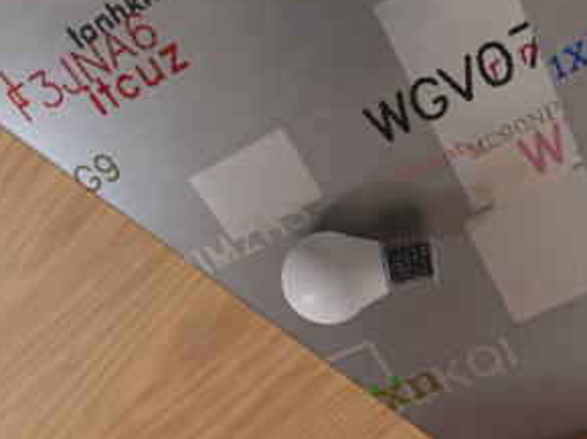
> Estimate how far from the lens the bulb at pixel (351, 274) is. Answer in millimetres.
221 mm
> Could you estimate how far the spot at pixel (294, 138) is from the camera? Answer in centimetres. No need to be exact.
23 cm
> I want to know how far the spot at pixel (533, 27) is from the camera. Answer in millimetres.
210 mm
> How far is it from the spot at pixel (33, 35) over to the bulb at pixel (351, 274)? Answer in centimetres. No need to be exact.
12 cm
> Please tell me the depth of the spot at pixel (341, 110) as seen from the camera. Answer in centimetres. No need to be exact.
23 cm
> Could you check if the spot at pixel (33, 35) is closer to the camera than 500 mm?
yes
